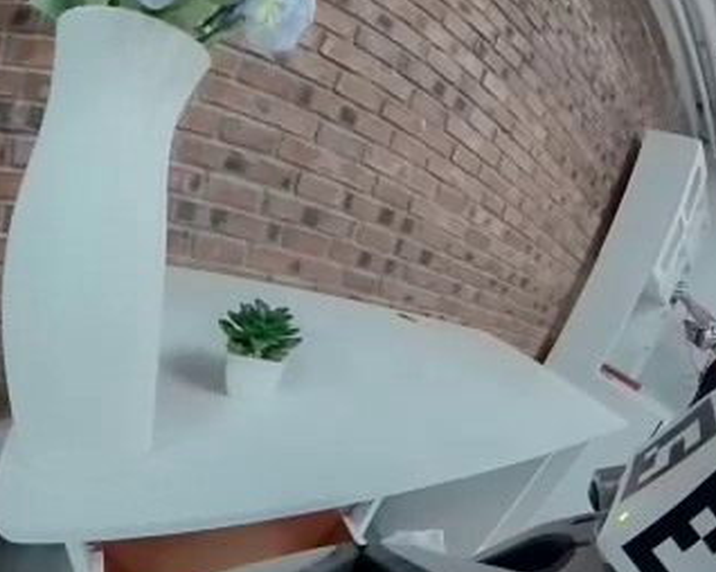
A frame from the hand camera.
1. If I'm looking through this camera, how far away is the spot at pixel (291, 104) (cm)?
That's 69.5 centimetres.
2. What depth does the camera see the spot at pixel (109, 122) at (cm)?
I'd say 13.2 centimetres.
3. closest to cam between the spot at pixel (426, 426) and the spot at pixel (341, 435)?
The spot at pixel (341, 435) is closer to the camera.
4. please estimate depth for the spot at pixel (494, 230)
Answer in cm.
111.5 centimetres from the camera.
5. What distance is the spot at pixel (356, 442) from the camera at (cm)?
That's 28.4 centimetres.
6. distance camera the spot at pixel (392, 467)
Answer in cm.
26.3 centimetres or so.
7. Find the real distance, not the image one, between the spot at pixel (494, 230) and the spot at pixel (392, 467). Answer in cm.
approx 100.9 centimetres
